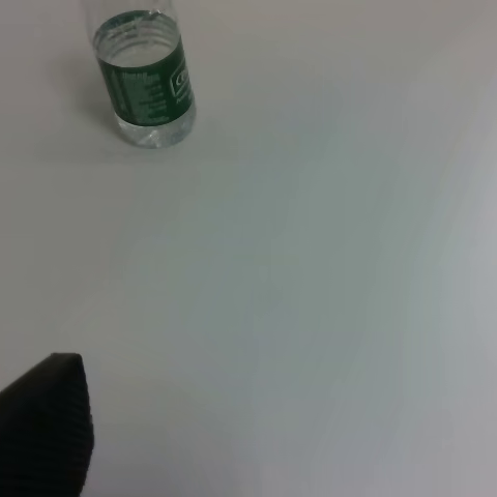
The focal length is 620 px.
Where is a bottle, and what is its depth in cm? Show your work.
Position in the image: (145, 82)
Edges: (104, 77), (186, 60)
Size in pixels = √((186 − 104)² + (77 − 60)²) = 84 px
Real size ≈ 5.6 cm
Distance = focal length × real size ÷ size in pixels = 620 × 5.6 ÷ 84 = 41.3 cm
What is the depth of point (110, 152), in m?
0.461
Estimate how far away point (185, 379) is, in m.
0.358
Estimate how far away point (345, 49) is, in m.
0.534
